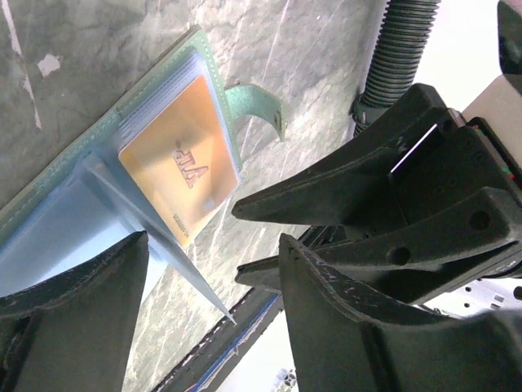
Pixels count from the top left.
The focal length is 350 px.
Query: To move the card holder at (81, 206) closer to the middle of the picture, which way would it have to go, right or left?
Result: right
Query: If this photo were flipped left to right, which half would the part of the card holder at (81, 206) appear in, right or left?
Result: right
